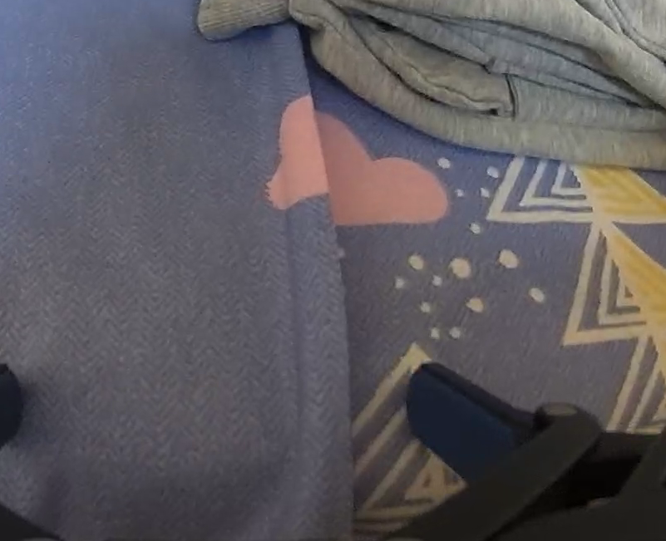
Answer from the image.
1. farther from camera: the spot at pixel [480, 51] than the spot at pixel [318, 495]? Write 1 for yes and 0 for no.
1
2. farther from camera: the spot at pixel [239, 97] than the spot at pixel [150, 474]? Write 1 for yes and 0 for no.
1
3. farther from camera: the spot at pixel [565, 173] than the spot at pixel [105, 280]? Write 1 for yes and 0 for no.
1
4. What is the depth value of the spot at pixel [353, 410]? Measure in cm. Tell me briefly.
Approximately 14.4 centimeters.
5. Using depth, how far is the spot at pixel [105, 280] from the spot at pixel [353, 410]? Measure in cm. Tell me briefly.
7.0 centimeters
